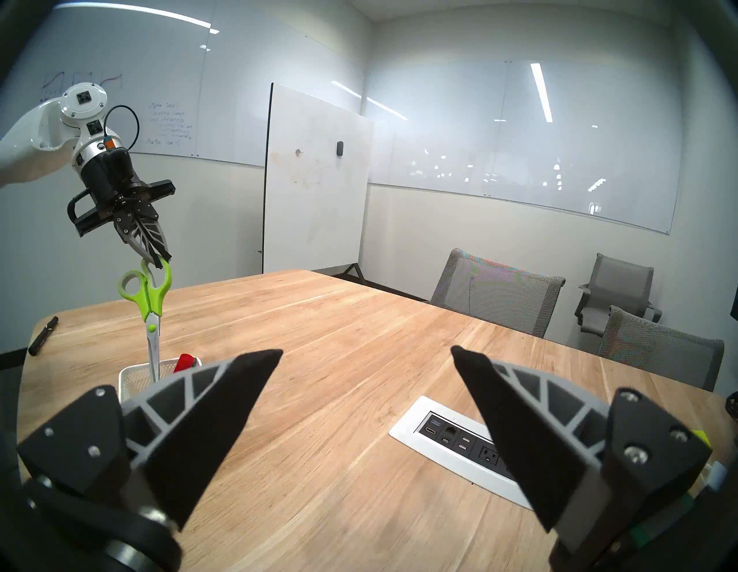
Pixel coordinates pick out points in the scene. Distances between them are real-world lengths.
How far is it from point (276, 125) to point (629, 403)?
7.614 feet

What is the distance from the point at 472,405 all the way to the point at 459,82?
111.31 inches

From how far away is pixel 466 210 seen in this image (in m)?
2.51

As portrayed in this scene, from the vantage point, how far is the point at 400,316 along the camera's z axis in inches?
32.93

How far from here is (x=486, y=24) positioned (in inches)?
82.35

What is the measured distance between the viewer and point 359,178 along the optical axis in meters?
2.78

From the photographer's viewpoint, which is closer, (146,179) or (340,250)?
(146,179)

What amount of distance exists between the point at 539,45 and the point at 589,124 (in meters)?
0.81

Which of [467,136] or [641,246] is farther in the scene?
[467,136]

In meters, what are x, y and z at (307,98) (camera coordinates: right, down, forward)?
(-0.447, -1.399, 2.063)

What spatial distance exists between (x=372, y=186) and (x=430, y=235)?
0.87 metres

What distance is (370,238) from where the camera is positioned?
318.9 centimetres

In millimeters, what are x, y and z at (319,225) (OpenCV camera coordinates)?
(-412, -492, 2567)

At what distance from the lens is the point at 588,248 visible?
1.97m

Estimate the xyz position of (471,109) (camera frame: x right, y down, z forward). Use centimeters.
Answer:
(95.0, -150.9, 233.5)

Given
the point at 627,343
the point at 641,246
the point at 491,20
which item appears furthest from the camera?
the point at 491,20

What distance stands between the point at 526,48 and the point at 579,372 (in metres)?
2.67

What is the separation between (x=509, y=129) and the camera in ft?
7.17

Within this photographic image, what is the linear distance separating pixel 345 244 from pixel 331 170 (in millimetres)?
751

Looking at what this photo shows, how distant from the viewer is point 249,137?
2093mm

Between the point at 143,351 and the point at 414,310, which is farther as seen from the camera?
the point at 414,310

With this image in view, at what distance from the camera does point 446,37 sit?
2.32m

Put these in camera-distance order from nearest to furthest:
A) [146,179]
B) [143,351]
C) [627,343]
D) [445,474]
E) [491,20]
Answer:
[445,474], [143,351], [627,343], [146,179], [491,20]
